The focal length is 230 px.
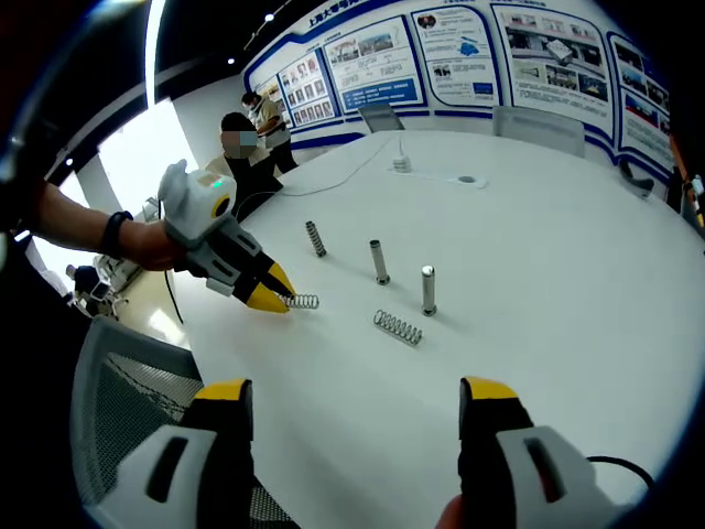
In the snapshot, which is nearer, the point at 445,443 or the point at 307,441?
the point at 445,443

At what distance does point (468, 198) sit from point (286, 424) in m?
0.440

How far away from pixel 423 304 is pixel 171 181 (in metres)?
0.270

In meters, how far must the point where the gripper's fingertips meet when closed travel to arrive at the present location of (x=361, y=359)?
0.087

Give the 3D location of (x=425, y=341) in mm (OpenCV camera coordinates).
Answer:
(66, 65, 208)

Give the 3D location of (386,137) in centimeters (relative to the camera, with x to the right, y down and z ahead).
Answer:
(13.5, -63.0, 93.7)

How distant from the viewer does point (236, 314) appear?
0.298 meters

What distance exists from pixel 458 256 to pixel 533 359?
0.534 feet

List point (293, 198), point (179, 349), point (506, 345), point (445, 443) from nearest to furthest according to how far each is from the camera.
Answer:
point (445, 443), point (506, 345), point (179, 349), point (293, 198)

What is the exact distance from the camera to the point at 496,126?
71.1 cm

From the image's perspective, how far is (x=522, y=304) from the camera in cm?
20.2

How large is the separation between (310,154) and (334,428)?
3.917 metres

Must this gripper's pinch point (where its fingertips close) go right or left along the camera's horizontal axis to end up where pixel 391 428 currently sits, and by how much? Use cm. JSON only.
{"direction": "right", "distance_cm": 2.4}

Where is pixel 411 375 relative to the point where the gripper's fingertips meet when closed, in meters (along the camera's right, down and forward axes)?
(0.044, 0.028, 0.061)

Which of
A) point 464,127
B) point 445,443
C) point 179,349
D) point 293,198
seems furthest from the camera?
point 464,127

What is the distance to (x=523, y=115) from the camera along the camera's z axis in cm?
58.8

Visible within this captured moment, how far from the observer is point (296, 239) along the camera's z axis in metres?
0.406

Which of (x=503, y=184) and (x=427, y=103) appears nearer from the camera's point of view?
(x=503, y=184)

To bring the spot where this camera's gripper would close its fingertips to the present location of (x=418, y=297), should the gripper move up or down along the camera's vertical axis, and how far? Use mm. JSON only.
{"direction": "up", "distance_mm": 35}

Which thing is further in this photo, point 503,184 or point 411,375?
point 503,184

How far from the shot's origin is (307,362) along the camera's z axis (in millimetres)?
221

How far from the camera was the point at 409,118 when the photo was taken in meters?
1.972

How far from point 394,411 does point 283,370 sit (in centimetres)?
12.1

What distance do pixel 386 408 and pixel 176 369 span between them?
0.286 m

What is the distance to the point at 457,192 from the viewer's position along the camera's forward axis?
0.405 m

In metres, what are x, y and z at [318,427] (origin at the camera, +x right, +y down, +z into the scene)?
(-0.033, 0.134, 0.168)

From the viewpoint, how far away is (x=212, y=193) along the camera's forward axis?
0.169 m
